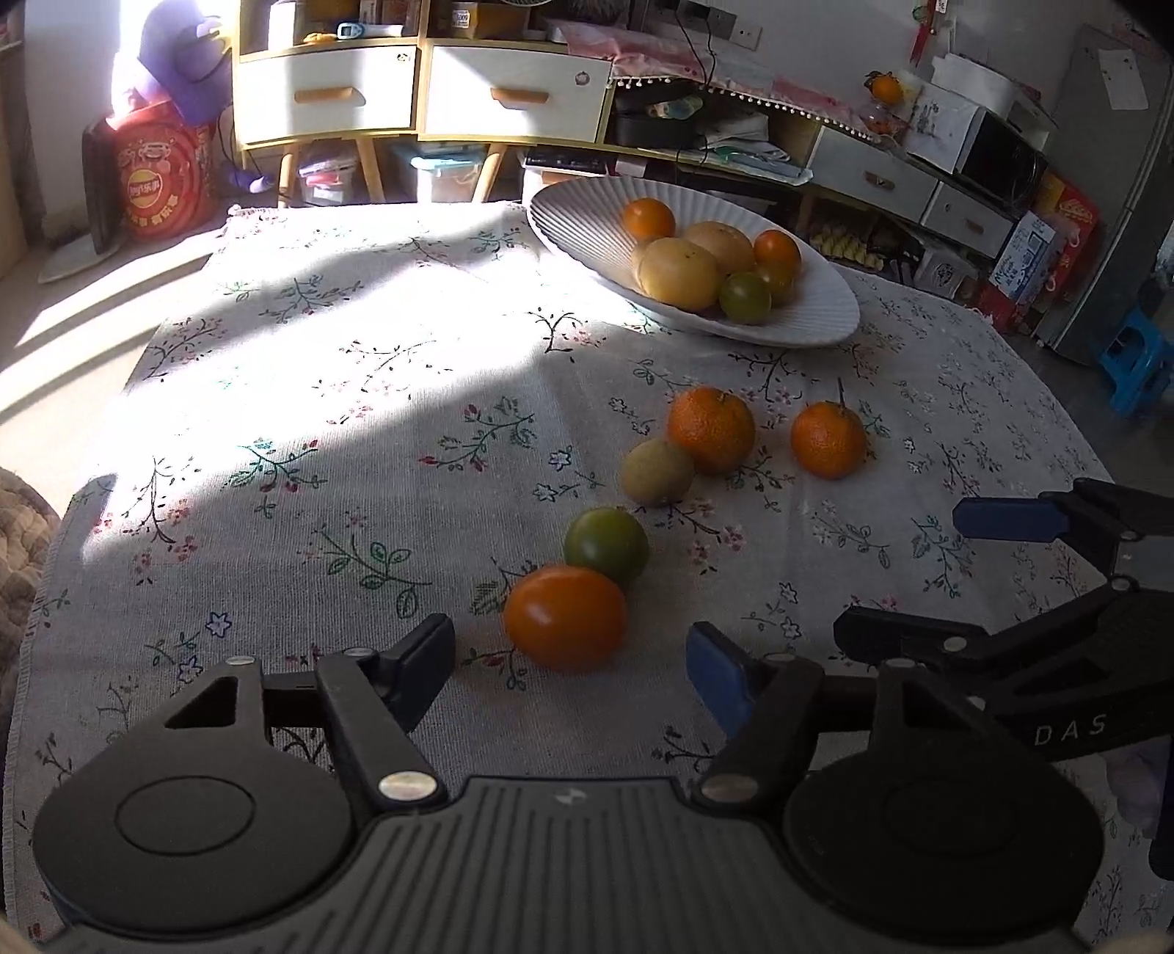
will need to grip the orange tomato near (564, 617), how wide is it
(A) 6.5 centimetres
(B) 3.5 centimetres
B
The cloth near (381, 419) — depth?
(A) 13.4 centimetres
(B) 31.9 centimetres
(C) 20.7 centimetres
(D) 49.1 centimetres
C
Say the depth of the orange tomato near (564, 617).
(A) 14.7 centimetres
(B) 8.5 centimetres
A
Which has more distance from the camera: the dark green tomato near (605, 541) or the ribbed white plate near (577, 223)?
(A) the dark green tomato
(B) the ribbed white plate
B
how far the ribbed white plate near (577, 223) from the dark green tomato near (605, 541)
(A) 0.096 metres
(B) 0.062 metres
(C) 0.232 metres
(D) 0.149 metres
C
